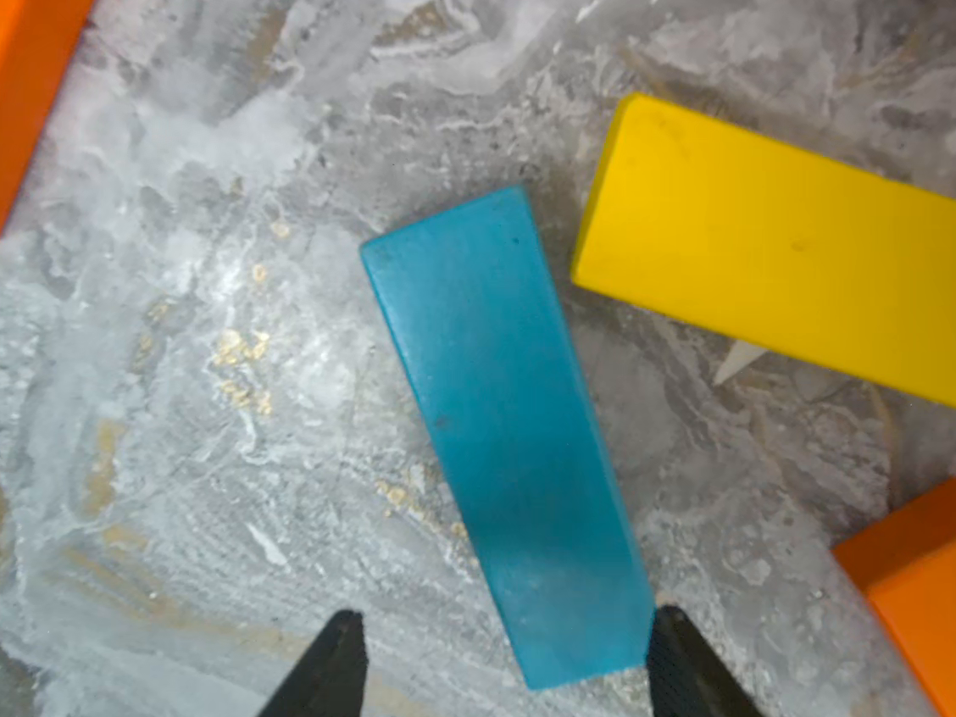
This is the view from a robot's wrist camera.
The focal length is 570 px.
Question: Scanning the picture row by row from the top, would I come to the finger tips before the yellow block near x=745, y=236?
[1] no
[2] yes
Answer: 1

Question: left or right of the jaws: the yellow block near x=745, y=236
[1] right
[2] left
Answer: 1

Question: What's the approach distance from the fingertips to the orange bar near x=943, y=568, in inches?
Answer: 0.5 inches.

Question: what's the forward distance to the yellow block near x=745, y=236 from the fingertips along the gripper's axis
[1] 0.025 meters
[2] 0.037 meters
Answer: 1

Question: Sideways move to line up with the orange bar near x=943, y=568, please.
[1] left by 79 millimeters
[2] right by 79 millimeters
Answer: 2

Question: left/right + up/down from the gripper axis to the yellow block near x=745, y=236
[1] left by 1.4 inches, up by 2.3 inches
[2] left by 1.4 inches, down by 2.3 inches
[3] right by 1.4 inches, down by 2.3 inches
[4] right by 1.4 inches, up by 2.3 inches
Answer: 4

